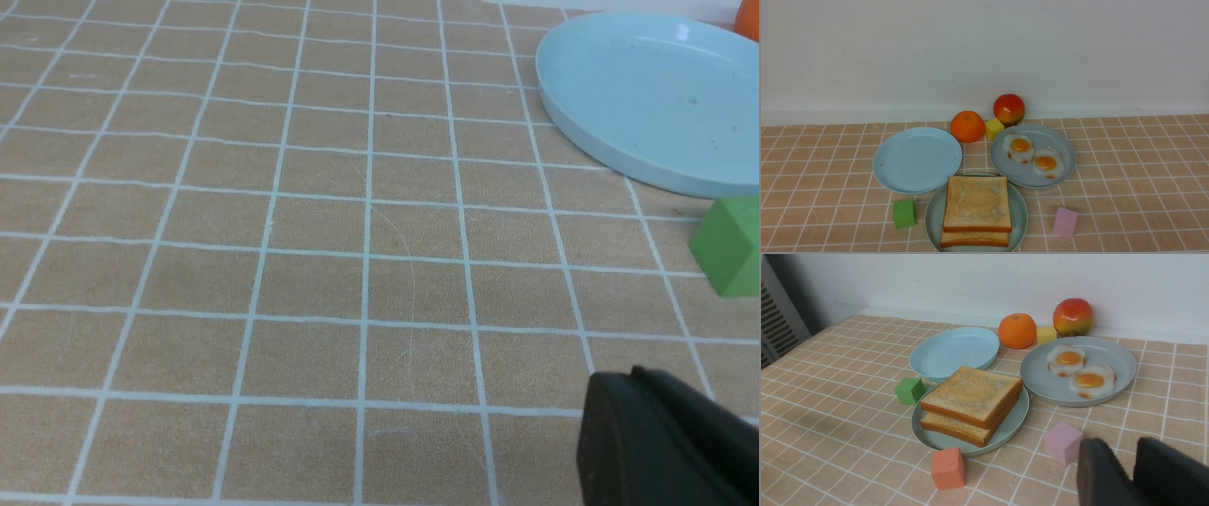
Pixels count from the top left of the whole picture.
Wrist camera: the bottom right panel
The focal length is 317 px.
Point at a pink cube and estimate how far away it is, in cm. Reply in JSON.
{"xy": [1062, 443], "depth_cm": 39.3}
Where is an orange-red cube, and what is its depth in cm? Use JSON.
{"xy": [947, 468], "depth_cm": 39.7}
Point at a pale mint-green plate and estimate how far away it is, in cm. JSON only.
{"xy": [1014, 417], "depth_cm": 48.8}
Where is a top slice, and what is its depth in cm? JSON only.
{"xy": [970, 393], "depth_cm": 48.8}
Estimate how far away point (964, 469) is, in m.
0.424
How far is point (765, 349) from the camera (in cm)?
105.6
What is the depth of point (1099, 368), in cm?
53.7
